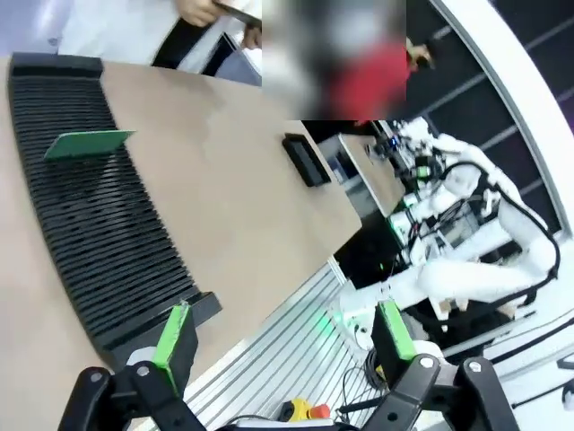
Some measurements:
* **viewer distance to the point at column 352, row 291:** 45.0 inches
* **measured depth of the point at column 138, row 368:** 3.8 inches
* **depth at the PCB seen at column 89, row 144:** 14.3 inches
